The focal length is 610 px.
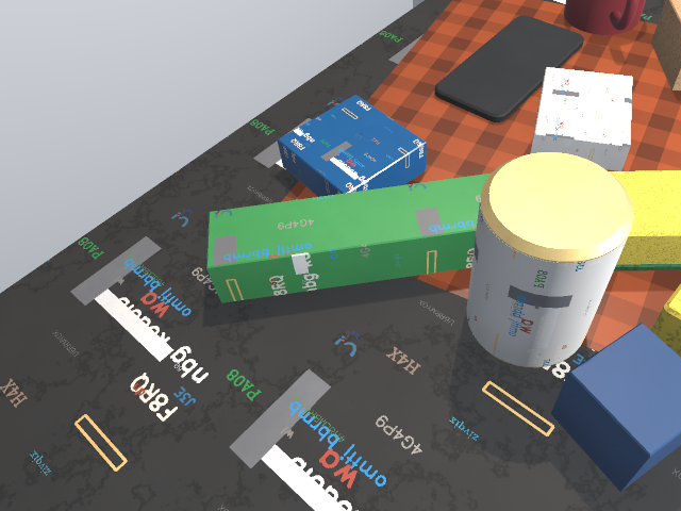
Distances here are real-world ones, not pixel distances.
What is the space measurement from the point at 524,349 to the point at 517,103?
0.24 m

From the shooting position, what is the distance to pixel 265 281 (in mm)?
396

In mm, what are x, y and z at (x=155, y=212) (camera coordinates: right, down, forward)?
(-141, -33, 471)

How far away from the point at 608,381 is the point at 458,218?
0.14m

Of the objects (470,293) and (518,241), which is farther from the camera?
(470,293)

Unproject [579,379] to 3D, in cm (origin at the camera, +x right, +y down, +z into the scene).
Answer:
(11.9, 6.1, 29.7)

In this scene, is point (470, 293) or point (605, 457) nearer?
point (605, 457)

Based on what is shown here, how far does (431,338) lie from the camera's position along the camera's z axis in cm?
37.9

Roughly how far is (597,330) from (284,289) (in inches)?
7.90

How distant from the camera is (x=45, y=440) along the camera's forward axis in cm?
36.2

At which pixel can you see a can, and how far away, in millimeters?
(544,256), 277 millimeters

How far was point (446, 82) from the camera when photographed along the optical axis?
1.724 feet

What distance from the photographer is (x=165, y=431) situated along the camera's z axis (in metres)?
0.36

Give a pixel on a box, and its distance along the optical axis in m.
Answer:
[585,116], 0.455 m

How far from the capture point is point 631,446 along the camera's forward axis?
0.28 meters

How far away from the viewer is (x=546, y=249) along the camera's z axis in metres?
0.28

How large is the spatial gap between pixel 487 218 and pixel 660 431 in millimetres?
127

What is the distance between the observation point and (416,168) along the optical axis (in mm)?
461

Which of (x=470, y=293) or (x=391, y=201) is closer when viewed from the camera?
(x=470, y=293)
